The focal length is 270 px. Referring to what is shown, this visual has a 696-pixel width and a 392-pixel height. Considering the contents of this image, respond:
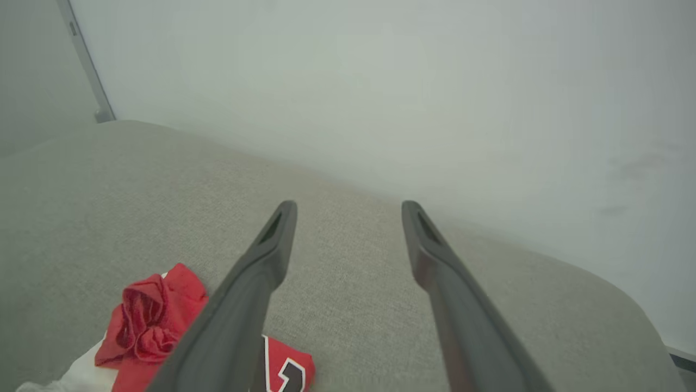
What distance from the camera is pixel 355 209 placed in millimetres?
435

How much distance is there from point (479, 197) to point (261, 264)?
598 millimetres

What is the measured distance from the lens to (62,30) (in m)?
0.756

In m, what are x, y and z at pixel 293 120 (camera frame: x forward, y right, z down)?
(0.658, -0.129, -0.178)

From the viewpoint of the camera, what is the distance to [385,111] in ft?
1.846

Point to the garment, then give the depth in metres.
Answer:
[147,322], 0.227 metres

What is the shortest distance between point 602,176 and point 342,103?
519mm

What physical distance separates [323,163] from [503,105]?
41.3 cm

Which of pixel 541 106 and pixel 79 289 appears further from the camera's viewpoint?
pixel 541 106

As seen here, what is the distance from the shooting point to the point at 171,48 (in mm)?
695

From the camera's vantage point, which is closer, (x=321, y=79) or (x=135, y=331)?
(x=135, y=331)

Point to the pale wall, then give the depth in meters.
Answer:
[381, 81], 0.535 meters

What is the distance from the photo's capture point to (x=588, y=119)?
0.435 metres

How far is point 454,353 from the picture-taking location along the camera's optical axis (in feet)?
0.205

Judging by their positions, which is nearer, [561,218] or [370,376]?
[370,376]

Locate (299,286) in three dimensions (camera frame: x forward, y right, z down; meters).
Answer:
(0.308, -0.054, 0.108)

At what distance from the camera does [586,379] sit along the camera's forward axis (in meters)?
0.264

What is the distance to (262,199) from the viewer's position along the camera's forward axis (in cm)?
42.5

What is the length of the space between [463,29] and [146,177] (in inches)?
23.08
